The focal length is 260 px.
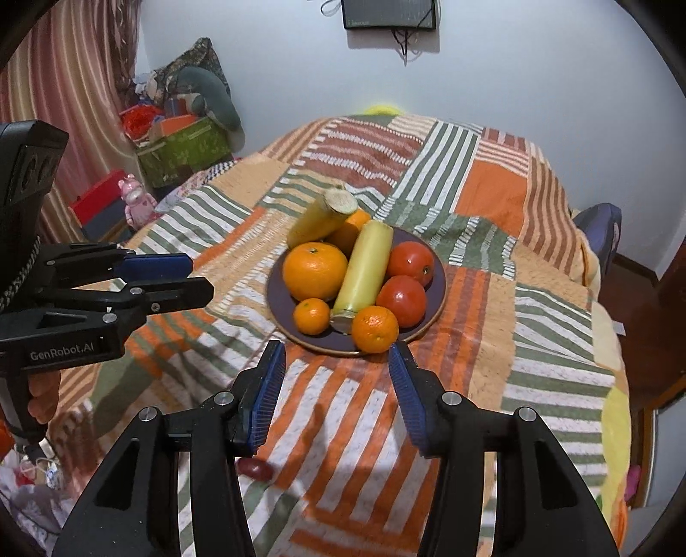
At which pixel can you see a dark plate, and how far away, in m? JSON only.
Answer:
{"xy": [433, 317], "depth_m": 0.229}

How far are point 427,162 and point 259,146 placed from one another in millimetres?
1347

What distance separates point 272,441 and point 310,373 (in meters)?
0.066

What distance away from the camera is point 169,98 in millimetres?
1053

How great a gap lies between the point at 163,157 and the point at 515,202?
157.0 centimetres

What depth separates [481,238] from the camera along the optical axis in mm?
336

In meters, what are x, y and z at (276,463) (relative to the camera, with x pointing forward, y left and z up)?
(0.159, 0.043, -0.132)

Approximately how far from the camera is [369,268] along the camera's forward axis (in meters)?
0.242

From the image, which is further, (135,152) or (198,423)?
(135,152)

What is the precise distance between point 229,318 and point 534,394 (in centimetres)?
31.6

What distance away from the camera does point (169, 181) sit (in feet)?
4.080

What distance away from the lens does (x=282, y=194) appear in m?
0.418

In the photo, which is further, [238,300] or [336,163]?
[336,163]

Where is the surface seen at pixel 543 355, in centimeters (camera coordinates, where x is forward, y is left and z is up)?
(17.7, -18.7, -6.5)

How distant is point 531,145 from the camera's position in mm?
437

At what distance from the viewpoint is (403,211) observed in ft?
1.258

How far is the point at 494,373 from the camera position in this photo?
7.50 inches

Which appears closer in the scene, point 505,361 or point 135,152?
point 505,361
